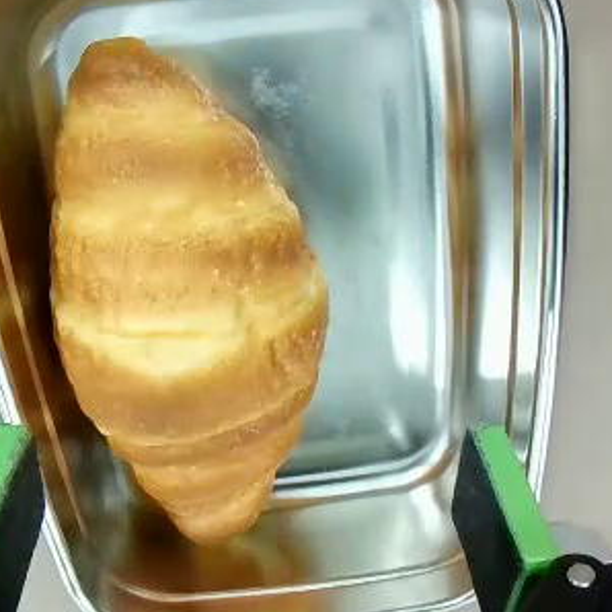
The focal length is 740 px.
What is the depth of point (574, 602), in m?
0.08
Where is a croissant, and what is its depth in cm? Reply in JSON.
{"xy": [185, 313], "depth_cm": 16.1}
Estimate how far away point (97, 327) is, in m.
0.16
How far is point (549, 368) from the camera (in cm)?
16.3
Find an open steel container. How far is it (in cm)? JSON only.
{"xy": [491, 243], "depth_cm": 18.1}
